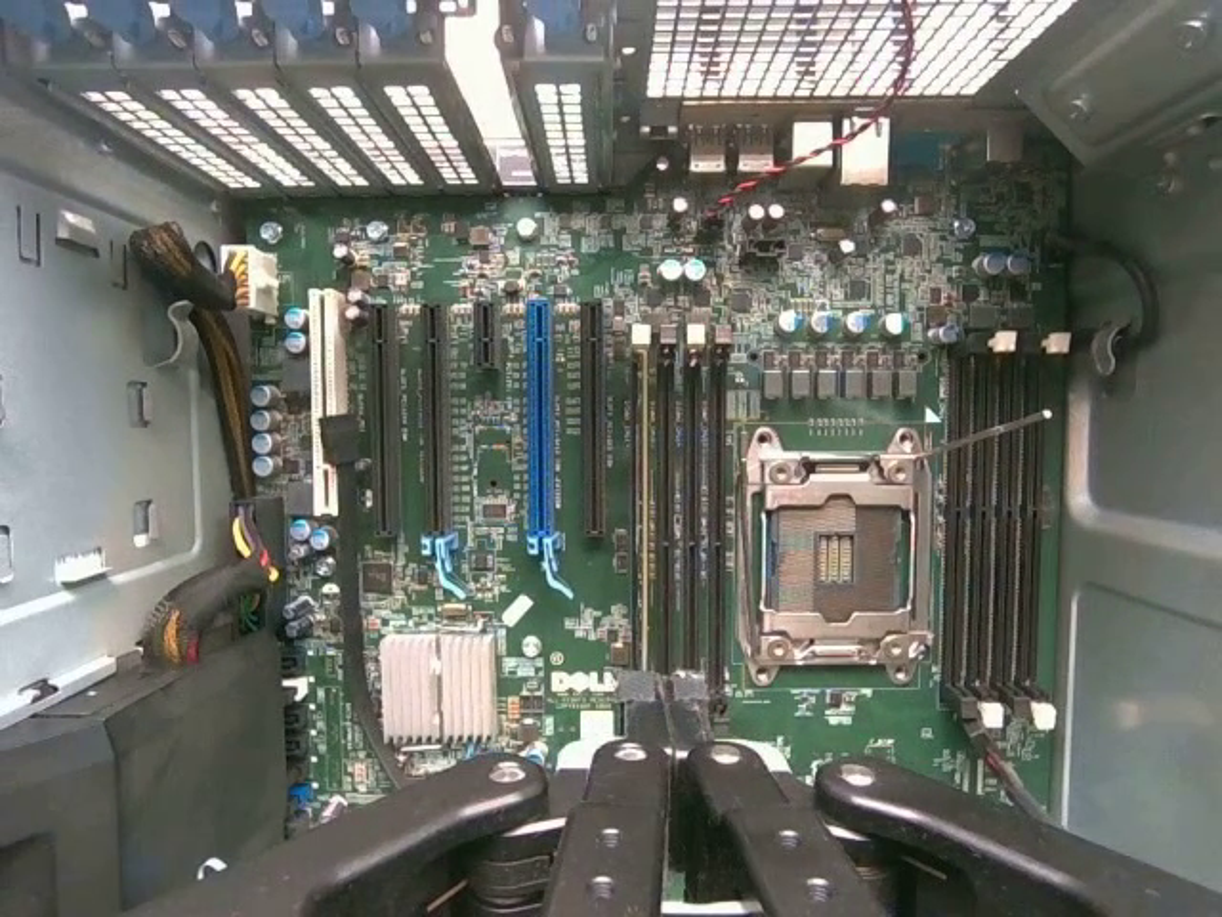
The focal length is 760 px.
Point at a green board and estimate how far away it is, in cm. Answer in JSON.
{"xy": [596, 247], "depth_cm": 29.3}
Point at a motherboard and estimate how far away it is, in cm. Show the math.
Pixel: (659, 411)
Opposite edges: (259, 486), (1059, 465)
Apparent size = sqrt((1059 - 259)**2 + (486 - 465)**2) = 800 px
Actual size ~ 31.8 cm
Depth = focal length * actual size / apparent size = 760 * 31.8 / 800 = 30.2 cm
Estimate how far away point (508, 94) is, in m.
0.207
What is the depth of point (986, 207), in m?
0.291
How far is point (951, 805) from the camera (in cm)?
9.3
